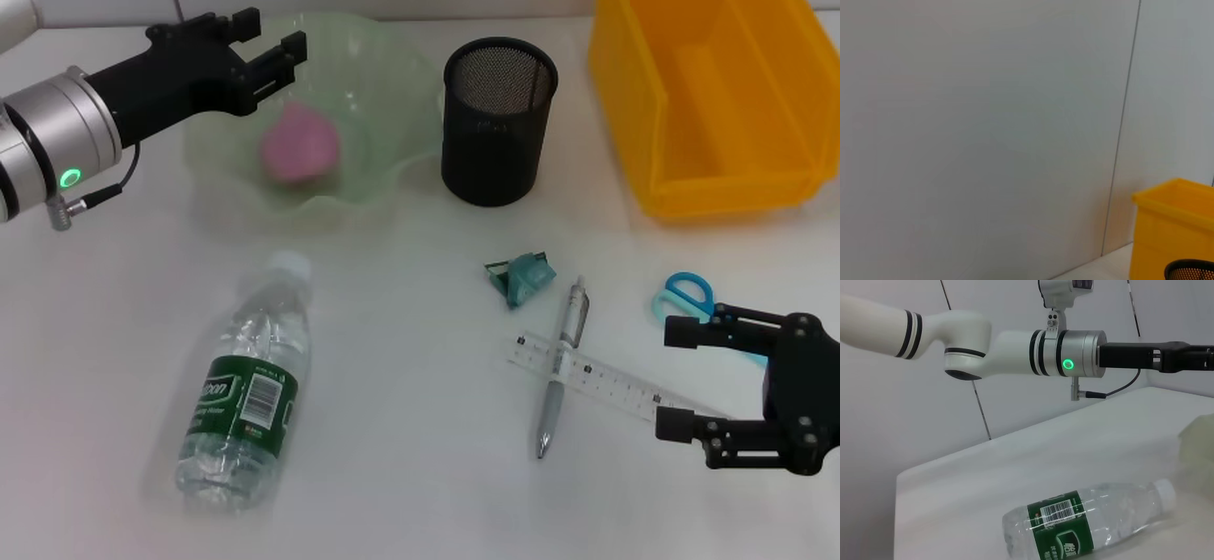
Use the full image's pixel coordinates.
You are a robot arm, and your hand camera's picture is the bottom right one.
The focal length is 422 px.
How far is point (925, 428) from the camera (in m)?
0.886
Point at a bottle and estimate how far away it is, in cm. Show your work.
Position in the image: (1091, 522)
Edge pixels: (1007, 544), (1174, 495)
Size in pixels = √((1174 - 1007)² + (544 - 495)²) = 174 px
Real size ≈ 17.2 cm
Depth = focal length · real size / size in pixels = 422 · 17.2 / 174 = 41.7 cm
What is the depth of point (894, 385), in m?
0.854
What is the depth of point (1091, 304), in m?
0.958
